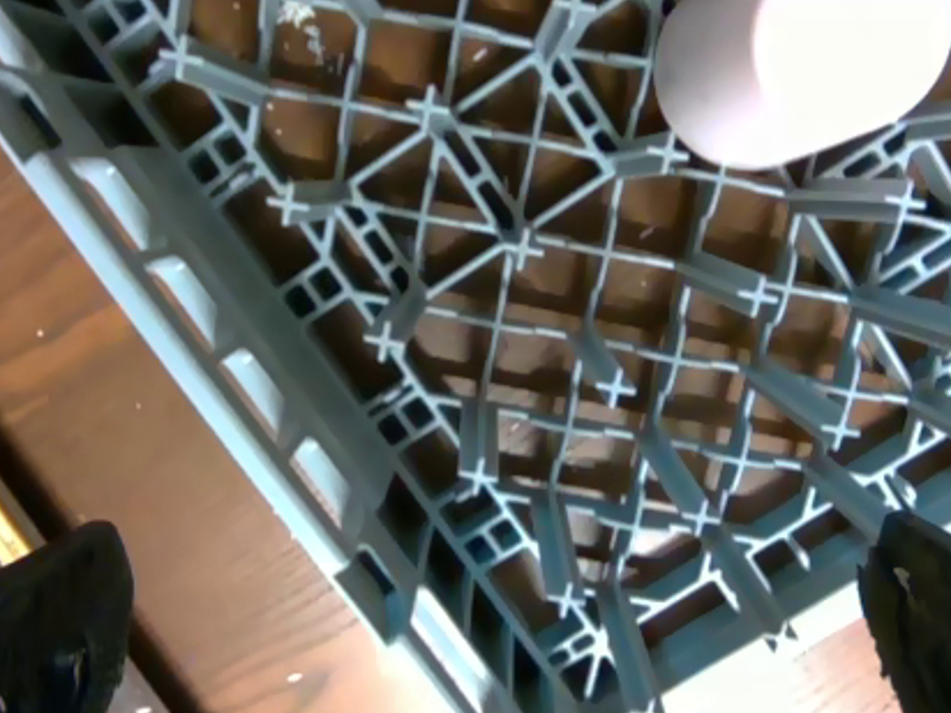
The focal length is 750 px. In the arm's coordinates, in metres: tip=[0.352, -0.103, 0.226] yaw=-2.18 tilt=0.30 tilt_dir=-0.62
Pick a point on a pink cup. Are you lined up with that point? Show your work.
Pink cup: at (804, 40)
Where the gripper would land: (484, 326)
Offset right in the image ≈ 0.089 m
Offset up in the image ≈ 0.096 m
Image right, in the arm's axes = (cos(yaw), sin(yaw)) = (cos(-2.18), sin(-2.18)) = (-0.572, -0.820)
Image up, in the arm's axes = (-sin(yaw), cos(yaw)) = (0.820, -0.572)
Move = offset right × image right + offset up × image up = 0.089 × (-0.572, -0.820) + 0.096 × (0.820, -0.572) = (0.028, -0.128) m
Target = tip + move = (0.352, -0.103) + (0.028, -0.128) = (0.380, -0.231) m
Distance to move = √(0.028² + (-0.128)²) = 0.131 m
Lined up (within 0.02 m)? 0.131 ≥ 0.02, so no
